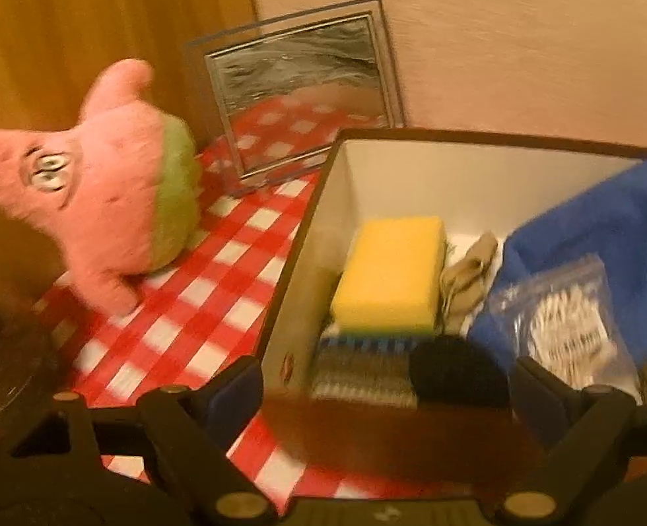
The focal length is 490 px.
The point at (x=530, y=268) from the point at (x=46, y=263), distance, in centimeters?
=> Roughly 47.0 centimeters in a straight line.
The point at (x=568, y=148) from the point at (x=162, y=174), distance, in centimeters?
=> Roughly 34.5 centimeters in a straight line.
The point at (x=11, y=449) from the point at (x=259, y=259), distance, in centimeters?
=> Roughly 39.9 centimeters in a straight line.
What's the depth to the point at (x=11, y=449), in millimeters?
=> Somewhere near 73 millimeters.
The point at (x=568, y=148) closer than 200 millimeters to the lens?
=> No.
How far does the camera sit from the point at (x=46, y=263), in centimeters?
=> Somewhere near 47.0 centimeters.
